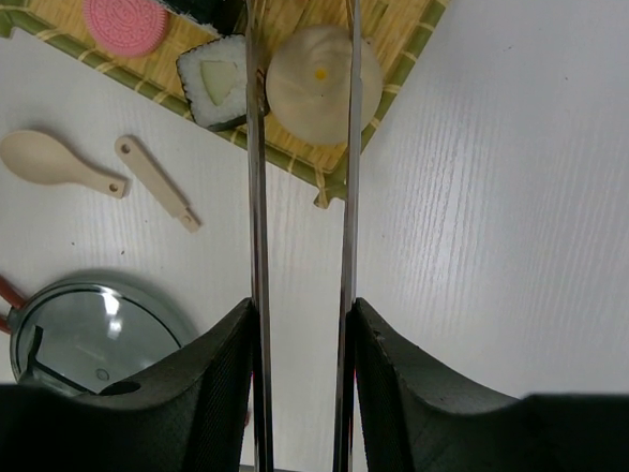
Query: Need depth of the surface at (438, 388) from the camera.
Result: Roughly 2.8 inches.
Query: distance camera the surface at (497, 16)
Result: Roughly 8.8 inches.
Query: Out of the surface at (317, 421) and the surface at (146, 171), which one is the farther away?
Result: The surface at (317, 421).
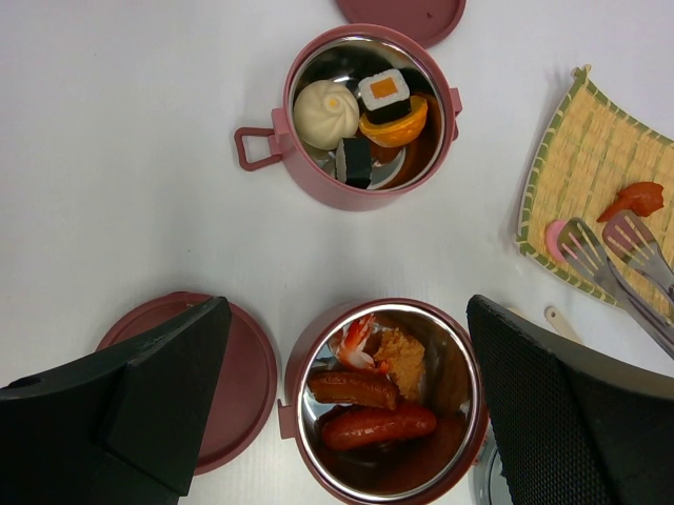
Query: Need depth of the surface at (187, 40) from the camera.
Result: Roughly 14.3 inches.
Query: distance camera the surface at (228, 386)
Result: Roughly 13.5 inches.
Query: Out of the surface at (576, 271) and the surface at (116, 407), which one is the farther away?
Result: The surface at (576, 271).
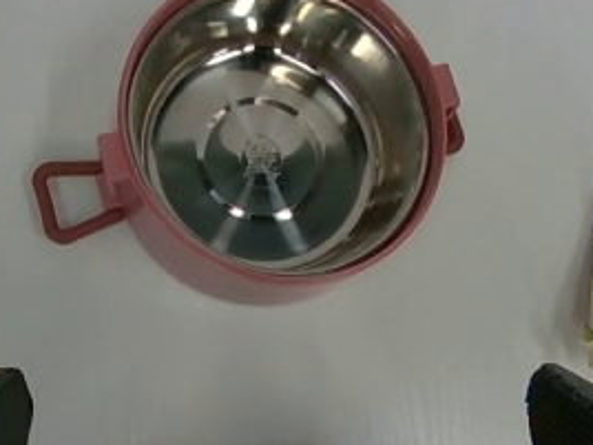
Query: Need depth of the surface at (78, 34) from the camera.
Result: Roughly 16.8 inches.
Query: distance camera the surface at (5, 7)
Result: Roughly 16.6 inches.
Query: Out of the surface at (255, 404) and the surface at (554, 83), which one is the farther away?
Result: The surface at (554, 83).
